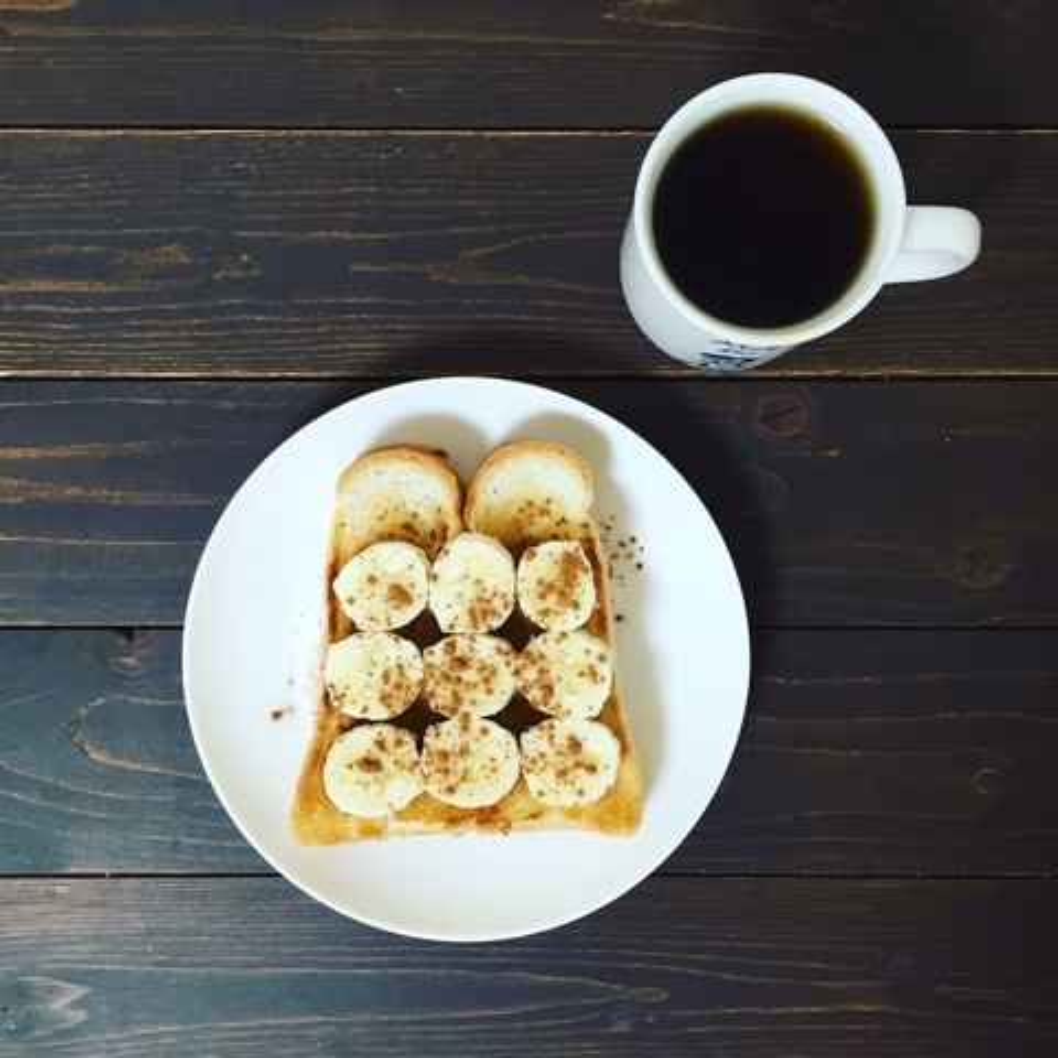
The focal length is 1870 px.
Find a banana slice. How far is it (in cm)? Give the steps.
Location: (569, 761)
Edge pixels: (523, 765), (620, 757)
Apparent span = sqrt((620 - 523)**2 + (765 - 757)**2) = 97 px
Actual span ~ 3.2 cm
Distance = focal length * actual span / apparent span = 1870 * 3.2 / 97 = 61.7 cm
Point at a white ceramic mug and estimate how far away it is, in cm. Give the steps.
Location: (882, 258)
Edge pixels: (622, 281), (970, 214)
Apparent span = sqrt((970 - 622)**2 + (281 - 214)**2) = 354 px
Actual span ~ 10.9 cm
Distance = focal length * actual span / apparent span = 1870 * 10.9 / 354 = 57.6 cm
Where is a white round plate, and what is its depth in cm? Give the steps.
Location: (285, 664)
Edge pixels: (184, 655), (748, 673)
Apparent span = sqrt((748 - 184)**2 + (673 - 655)**2) = 564 px
Actual span ~ 19.0 cm
Distance = focal length * actual span / apparent span = 1870 * 19.0 / 564 = 63.0 cm
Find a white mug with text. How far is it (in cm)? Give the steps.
Location: (772, 223)
Edge pixels: (622, 267), (970, 214)
Apparent span = sqrt((970 - 622)**2 + (267 - 214)**2) = 352 px
Actual span ~ 11.1 cm
Distance = focal length * actual span / apparent span = 1870 * 11.1 / 352 = 59.0 cm
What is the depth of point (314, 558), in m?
0.636
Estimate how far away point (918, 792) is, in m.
0.664
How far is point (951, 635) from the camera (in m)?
0.662
